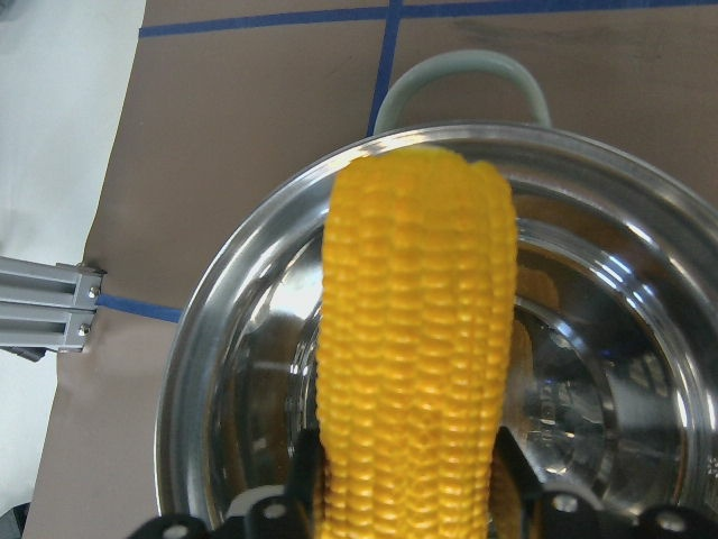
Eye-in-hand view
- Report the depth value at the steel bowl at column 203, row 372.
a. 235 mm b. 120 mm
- a
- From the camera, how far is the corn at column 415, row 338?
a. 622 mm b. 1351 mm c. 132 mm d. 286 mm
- c
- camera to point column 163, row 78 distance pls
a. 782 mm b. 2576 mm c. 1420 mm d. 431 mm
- d
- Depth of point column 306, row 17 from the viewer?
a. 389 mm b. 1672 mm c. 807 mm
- a
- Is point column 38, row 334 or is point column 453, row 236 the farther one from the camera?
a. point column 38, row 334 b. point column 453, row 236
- a
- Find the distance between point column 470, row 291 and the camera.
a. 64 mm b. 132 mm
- b
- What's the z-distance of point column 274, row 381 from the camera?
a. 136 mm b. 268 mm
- b
